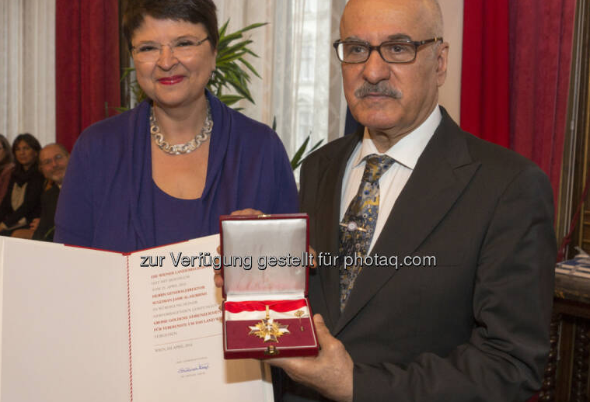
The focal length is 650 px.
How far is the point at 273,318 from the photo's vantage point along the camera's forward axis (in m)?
1.25

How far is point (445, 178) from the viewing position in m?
1.36

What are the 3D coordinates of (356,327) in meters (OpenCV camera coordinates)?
(0.13, 0.26, 1.35)

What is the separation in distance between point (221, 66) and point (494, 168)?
260 centimetres

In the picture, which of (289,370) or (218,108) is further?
(218,108)

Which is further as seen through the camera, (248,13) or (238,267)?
(248,13)

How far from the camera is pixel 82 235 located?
5.65 feet

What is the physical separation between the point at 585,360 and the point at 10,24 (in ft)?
24.6

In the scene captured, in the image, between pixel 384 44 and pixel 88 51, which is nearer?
pixel 384 44

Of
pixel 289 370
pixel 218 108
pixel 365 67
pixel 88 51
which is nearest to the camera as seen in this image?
pixel 289 370

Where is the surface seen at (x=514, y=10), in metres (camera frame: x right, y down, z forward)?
(1.04, -0.90, 3.09)

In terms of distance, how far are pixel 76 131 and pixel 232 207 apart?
17.3ft

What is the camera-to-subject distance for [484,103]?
122 inches

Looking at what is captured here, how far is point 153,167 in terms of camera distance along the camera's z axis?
1812mm

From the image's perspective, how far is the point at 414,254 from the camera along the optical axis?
52.3 inches

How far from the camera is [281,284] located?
1.35 meters

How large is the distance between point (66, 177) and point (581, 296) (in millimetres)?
2018

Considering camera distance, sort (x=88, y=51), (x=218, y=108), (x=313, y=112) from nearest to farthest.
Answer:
1. (x=218, y=108)
2. (x=313, y=112)
3. (x=88, y=51)

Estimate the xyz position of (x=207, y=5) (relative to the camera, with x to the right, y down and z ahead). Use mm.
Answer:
(-234, -526, 1759)

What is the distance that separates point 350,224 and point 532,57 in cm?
200

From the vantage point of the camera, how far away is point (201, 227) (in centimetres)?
171

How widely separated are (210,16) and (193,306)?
2.60 feet

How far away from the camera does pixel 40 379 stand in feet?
4.52
